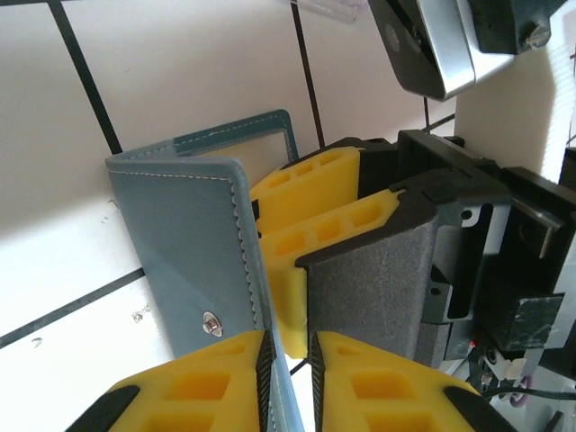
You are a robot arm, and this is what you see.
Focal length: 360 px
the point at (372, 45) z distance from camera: 0.203 m
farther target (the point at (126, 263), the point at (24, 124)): the point at (126, 263)
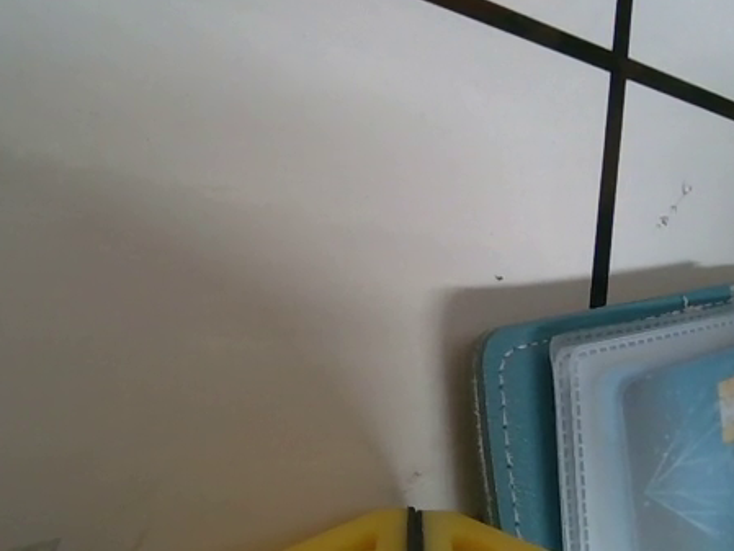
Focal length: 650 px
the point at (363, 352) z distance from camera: 0.092 m
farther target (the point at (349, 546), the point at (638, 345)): the point at (638, 345)
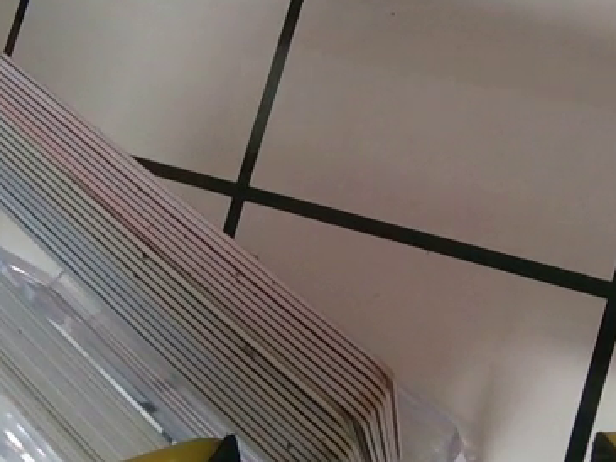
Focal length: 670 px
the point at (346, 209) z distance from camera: 0.169 m
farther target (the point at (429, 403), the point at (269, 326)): the point at (429, 403)
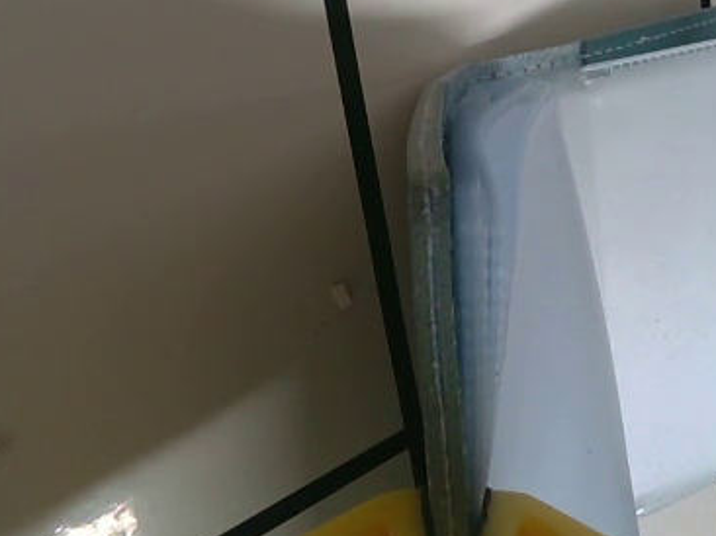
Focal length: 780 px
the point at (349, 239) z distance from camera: 0.122 m
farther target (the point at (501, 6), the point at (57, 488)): the point at (501, 6)
